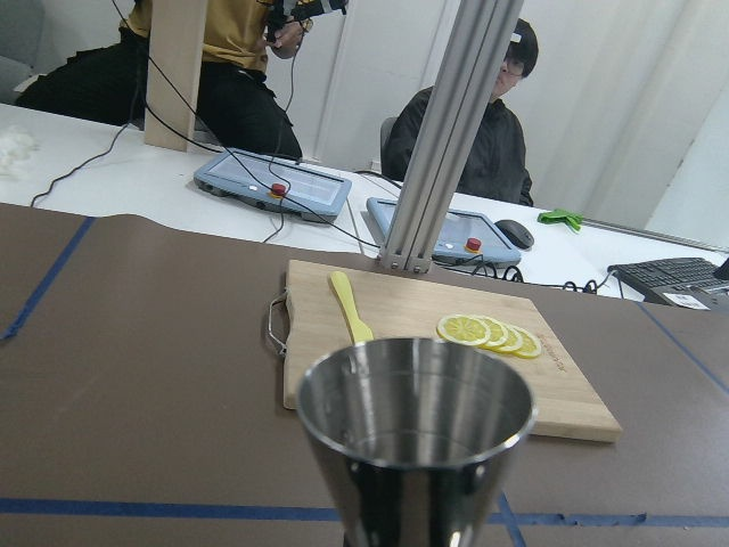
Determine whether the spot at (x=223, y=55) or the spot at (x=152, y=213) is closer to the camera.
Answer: spot at (x=152, y=213)
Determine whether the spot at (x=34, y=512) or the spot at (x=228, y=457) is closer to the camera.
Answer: spot at (x=34, y=512)
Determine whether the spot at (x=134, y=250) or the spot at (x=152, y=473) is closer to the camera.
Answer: spot at (x=152, y=473)
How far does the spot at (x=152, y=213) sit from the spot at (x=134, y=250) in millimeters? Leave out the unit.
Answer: 338
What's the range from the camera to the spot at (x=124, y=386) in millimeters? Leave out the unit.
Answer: 424
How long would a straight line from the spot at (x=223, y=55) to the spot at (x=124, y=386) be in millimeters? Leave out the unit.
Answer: 1298
